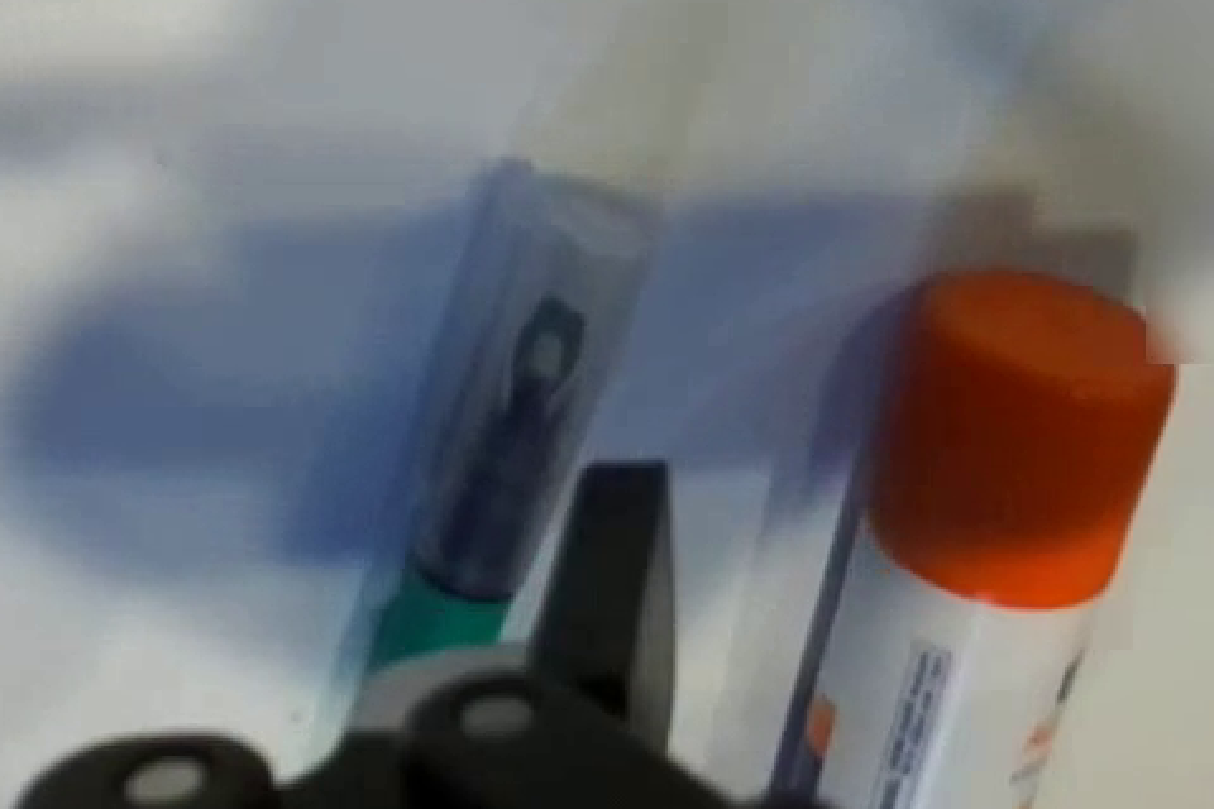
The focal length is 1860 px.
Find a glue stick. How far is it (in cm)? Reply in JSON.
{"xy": [1028, 385], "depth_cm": 18.0}
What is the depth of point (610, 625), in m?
0.128
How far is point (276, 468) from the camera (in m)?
0.178
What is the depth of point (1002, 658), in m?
0.191
